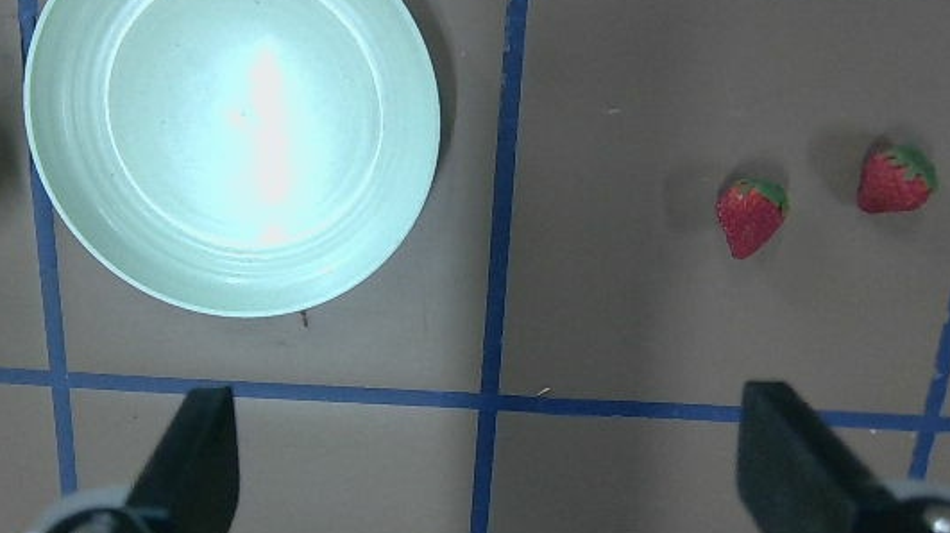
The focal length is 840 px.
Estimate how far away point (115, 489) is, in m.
0.476
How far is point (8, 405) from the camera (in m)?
0.473
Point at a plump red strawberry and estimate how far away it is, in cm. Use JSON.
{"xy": [752, 206], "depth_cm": 39.5}
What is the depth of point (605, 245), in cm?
43.2
